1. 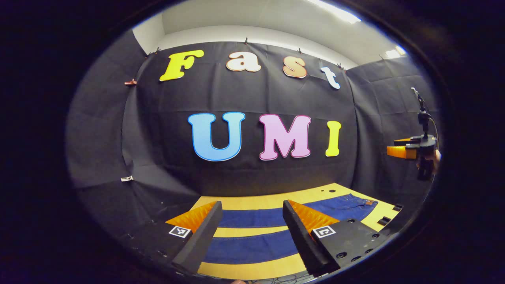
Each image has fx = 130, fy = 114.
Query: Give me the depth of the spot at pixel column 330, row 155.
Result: 80.7cm.
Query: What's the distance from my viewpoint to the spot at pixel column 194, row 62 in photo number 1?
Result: 61.9cm.
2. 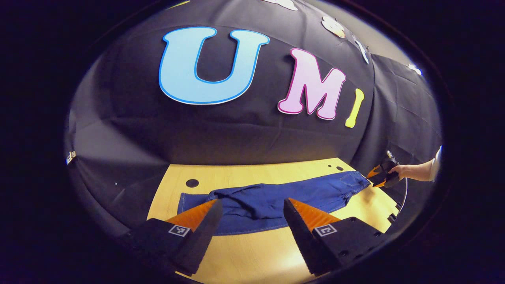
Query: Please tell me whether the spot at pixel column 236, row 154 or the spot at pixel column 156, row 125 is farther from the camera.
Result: The spot at pixel column 236, row 154.
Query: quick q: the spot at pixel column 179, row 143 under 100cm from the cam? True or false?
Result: True.
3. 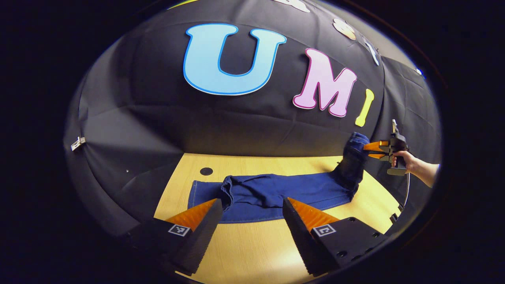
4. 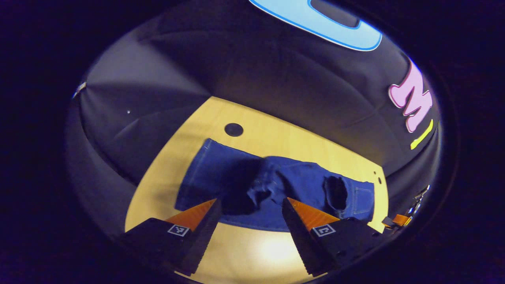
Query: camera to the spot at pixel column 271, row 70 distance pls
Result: 25.1cm.
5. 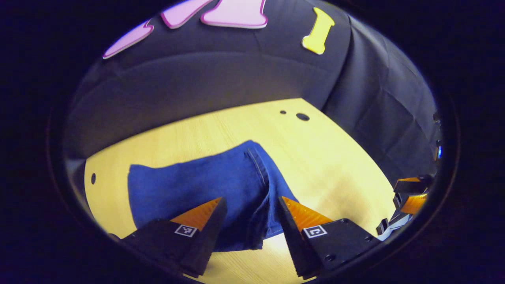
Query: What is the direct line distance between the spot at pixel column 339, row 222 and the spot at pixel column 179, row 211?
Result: 22.3cm.
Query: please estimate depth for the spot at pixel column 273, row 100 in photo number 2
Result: 39.6cm.
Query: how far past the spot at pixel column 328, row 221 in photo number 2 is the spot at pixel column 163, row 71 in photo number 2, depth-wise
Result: 15.7cm.
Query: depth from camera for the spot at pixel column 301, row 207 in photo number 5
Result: 10.0cm.
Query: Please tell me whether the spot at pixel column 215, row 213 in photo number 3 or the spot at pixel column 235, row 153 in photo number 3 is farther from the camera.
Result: The spot at pixel column 235, row 153 in photo number 3.
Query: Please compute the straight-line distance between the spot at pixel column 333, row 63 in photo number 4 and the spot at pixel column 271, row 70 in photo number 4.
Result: 15.3cm.
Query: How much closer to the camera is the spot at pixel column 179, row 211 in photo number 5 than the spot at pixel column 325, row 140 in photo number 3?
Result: 43.9cm.
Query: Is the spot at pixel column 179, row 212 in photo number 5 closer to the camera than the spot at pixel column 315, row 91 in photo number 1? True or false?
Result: True.
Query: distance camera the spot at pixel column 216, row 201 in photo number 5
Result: 12.2cm.
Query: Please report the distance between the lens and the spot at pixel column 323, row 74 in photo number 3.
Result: 35.5cm.
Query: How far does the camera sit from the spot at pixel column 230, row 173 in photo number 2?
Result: 53.8cm.
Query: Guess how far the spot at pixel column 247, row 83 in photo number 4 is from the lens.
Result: 30.3cm.
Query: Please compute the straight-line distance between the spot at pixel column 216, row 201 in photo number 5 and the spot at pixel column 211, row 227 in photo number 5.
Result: 4.7cm.
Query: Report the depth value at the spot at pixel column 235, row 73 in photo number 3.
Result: 33.1cm.
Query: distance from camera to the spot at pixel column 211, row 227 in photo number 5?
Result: 7.5cm.
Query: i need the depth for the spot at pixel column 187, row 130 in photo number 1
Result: 66.7cm.
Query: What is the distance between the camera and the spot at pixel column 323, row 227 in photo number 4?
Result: 6.4cm.
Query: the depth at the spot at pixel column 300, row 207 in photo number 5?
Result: 10.0cm.
